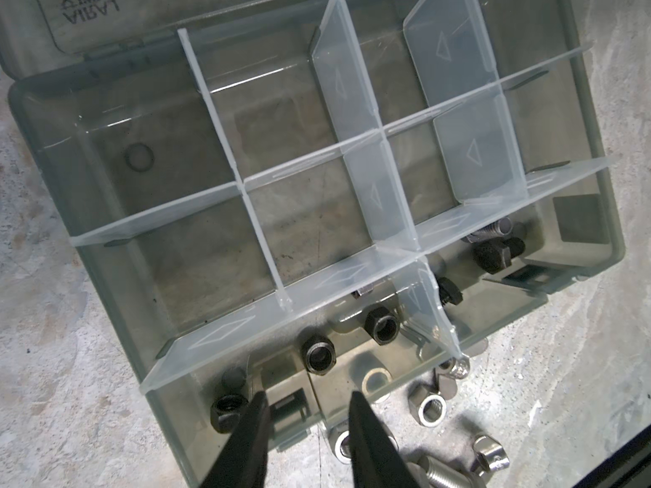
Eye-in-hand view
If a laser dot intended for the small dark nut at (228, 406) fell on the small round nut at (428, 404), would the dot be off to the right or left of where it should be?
Right

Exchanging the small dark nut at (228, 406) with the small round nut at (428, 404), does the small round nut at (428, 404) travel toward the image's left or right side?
Left

